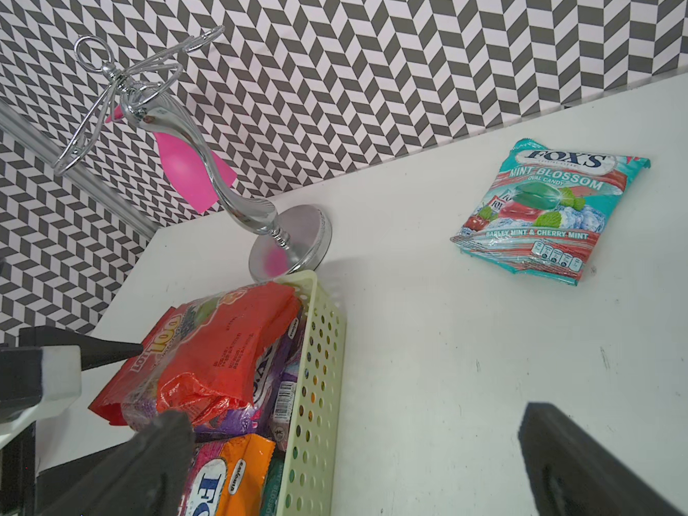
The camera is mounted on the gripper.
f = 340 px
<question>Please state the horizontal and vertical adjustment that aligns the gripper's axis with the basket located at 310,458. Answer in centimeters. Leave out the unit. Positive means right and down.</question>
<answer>[-1.9, 20.6]</answer>
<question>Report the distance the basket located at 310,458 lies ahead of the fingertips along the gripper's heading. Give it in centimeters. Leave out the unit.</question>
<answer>11.1</answer>
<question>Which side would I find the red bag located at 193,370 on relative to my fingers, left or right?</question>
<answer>left</answer>
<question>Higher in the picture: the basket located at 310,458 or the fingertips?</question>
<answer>the fingertips</answer>
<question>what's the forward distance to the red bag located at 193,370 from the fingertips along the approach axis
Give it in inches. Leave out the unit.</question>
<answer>6.0</answer>
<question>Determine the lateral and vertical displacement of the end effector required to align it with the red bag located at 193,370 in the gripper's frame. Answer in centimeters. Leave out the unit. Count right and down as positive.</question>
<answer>[-12.3, 16.0]</answer>
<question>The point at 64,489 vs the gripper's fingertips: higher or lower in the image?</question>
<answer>lower</answer>
